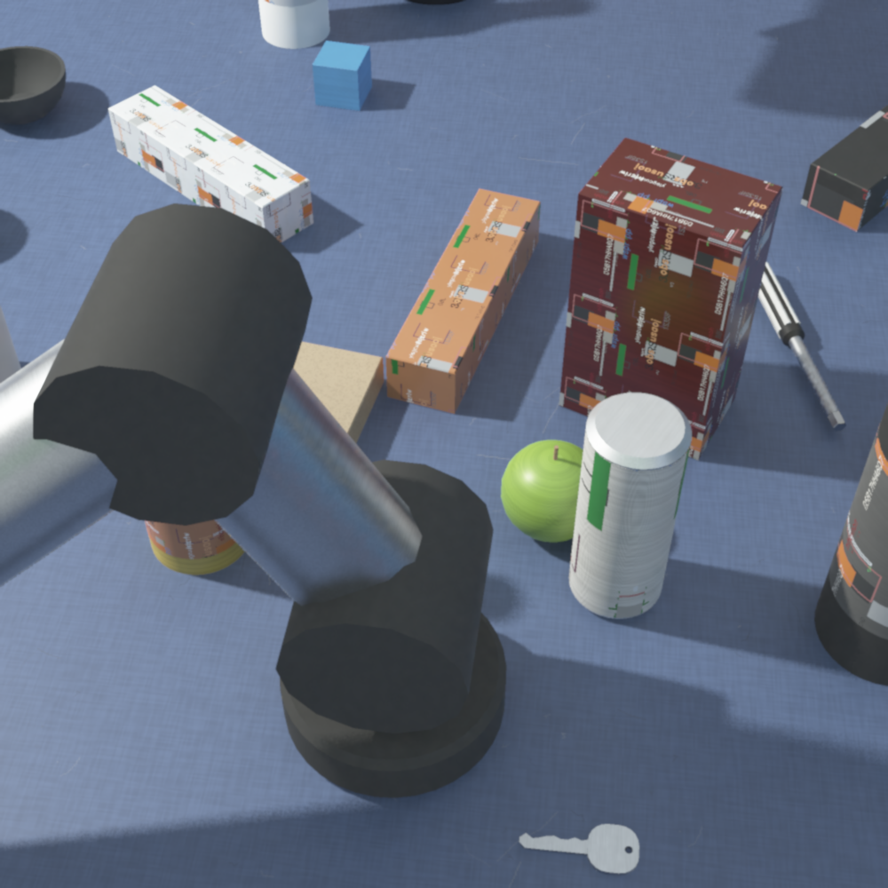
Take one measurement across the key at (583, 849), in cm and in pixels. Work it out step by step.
True size ~ 5.6 cm
Endpoints: (525, 849), (638, 849)
Size in pixels = 638 - 525 = 113 px
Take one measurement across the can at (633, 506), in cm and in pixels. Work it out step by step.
True size ~ 5.1 cm
Endpoints: (578, 500), (677, 511)
Size in pixels = sqrt((677 - 578)**2 + (511 - 500)**2) = 100 px
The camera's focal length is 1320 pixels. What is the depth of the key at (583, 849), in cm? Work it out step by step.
Depth = focal length * true size / size in pixels = 1320 * 5.6 / 113 = 65.4 cm
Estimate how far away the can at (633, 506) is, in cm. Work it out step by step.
Depth = focal length * true size / size in pixels = 1320 * 5.1 / 100 = 67.3 cm
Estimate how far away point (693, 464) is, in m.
0.824
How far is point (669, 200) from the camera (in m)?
0.729
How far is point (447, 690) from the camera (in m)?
0.603
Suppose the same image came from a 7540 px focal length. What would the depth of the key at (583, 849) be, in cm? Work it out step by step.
Depth = focal length * true size / size in pixels = 7540 * 5.6 / 113 = 373.7 cm
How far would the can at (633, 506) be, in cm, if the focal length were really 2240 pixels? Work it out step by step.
Depth = focal length * true size / size in pixels = 2240 * 5.1 / 100 = 114.2 cm
